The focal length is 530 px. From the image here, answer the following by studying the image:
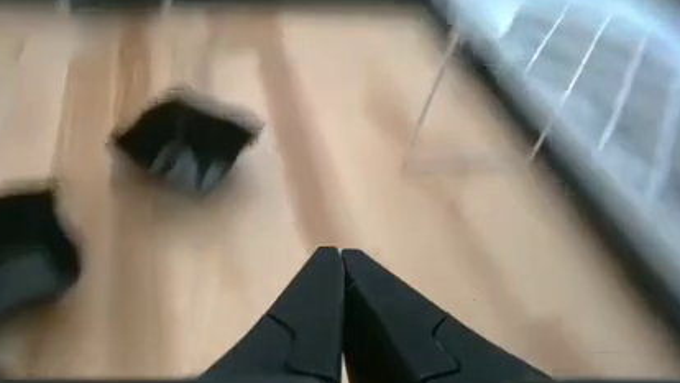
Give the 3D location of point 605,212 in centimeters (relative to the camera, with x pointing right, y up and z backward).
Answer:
(21.5, -1.7, -45.7)

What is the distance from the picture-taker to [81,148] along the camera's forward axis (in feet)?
1.299

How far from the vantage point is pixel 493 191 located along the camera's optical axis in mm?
449

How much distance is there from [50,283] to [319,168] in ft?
0.704

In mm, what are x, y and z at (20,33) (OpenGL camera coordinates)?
(-314, 155, -488)

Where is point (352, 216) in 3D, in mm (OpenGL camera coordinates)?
(8, -18, -400)

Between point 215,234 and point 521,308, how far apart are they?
213 mm

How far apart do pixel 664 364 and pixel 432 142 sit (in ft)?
0.762

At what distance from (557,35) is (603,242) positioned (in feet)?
0.574

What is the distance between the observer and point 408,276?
0.370 meters

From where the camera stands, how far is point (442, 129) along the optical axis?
1.637 ft

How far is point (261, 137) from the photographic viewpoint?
0.446m

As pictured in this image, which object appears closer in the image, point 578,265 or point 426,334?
point 426,334

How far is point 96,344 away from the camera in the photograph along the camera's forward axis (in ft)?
0.955

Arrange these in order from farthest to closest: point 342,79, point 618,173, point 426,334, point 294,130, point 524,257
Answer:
point 342,79 > point 294,130 > point 524,257 > point 618,173 > point 426,334

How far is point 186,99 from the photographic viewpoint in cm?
40.1

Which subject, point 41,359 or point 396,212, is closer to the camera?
point 41,359

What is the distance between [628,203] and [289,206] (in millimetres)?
224

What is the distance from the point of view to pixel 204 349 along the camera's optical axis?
30.3cm

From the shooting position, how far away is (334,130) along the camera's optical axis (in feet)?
1.538

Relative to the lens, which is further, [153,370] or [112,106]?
[112,106]

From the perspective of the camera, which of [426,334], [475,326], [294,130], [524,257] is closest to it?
[426,334]

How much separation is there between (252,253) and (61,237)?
12.1 centimetres
